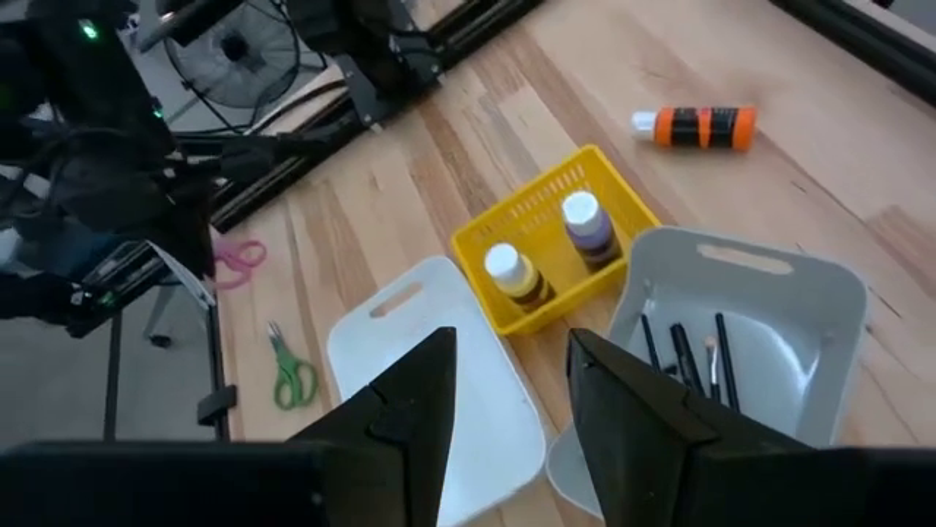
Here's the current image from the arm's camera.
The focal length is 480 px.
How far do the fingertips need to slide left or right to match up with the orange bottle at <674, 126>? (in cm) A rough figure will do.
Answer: 17 centimeters to the right.
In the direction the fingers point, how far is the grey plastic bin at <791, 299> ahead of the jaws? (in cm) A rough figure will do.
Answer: 21 centimeters.
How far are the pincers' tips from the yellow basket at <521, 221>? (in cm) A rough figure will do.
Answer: 35 centimeters.
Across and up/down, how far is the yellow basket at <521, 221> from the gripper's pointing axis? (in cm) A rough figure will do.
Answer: 4 centimeters to the right; 6 centimeters down.
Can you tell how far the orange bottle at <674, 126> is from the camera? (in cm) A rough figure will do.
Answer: 42 centimeters.
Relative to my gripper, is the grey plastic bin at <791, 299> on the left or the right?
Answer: Right.
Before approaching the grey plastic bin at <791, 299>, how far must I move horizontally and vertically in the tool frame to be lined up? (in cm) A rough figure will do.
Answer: 21 centimeters to the right; 8 centimeters down.
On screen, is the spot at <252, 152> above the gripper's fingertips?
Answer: Yes.
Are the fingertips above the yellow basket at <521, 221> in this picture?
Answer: No.
